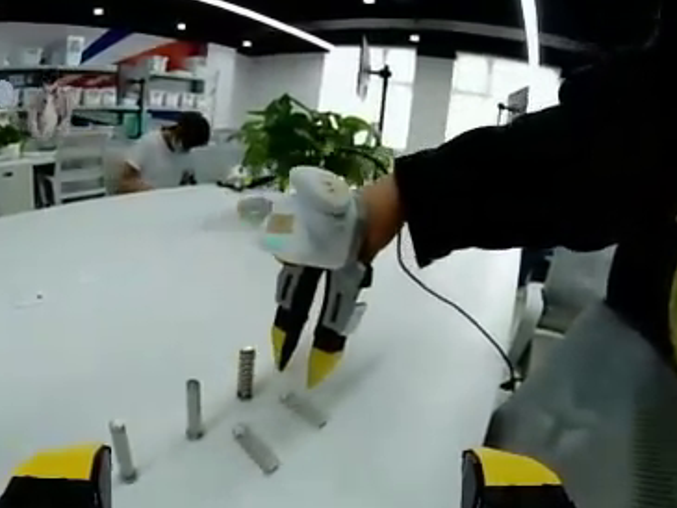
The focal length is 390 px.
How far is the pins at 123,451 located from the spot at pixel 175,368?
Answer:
~164mm
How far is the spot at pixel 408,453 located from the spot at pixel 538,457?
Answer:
~119mm
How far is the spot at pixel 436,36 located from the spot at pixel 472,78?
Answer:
~825mm
